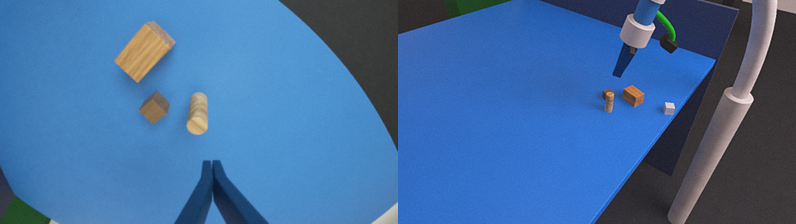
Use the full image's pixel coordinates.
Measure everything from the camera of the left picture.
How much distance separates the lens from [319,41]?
0.649 feet

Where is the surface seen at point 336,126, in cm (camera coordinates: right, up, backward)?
(24.4, -2.6, -26.8)

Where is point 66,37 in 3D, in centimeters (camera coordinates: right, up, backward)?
(-18.5, 10.5, -20.1)

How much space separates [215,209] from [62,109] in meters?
0.386

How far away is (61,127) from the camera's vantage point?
0.936 ft

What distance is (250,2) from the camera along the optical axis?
0.597ft

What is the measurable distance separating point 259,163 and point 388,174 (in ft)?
1.758

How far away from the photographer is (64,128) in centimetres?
28.6

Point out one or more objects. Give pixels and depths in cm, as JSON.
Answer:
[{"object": "block", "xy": [154, 107], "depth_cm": 22.6}, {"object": "cylinder", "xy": [198, 114], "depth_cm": 19.7}]

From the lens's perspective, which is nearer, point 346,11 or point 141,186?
point 141,186

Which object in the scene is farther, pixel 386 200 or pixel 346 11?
pixel 346 11

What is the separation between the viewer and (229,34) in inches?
8.00

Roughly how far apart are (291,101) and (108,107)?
0.270 meters

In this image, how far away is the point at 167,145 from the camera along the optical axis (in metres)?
0.294

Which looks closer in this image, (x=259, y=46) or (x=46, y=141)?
(x=259, y=46)

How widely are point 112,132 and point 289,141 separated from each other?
0.295 metres

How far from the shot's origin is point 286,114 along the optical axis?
10.16 inches

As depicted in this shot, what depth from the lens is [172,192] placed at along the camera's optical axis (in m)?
0.363
